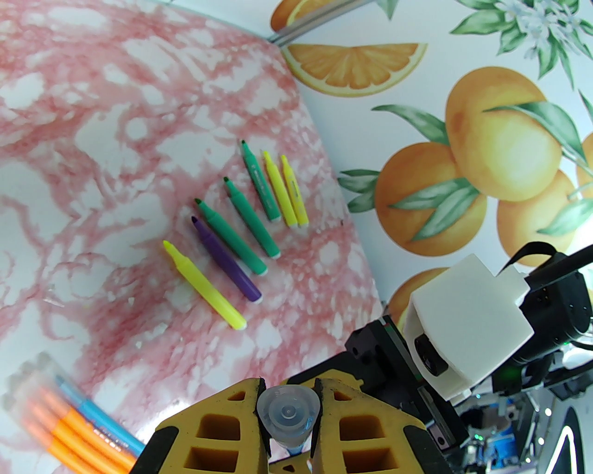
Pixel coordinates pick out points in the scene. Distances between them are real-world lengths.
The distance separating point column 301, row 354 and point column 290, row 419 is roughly 360mm.
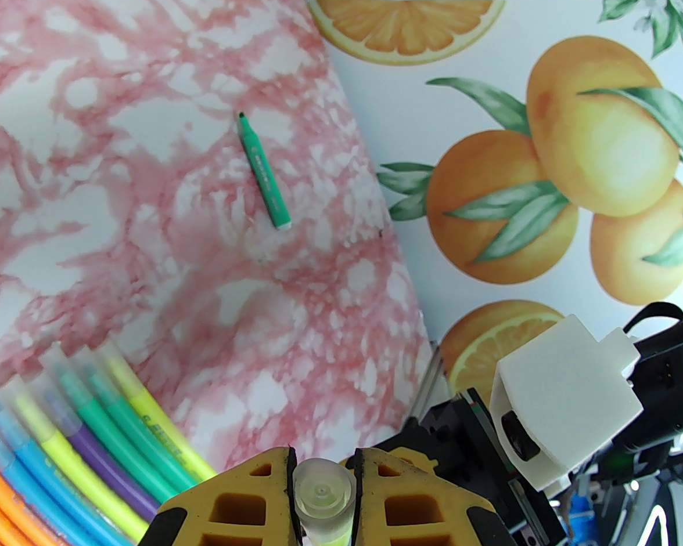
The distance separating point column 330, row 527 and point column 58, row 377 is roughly 166mm.
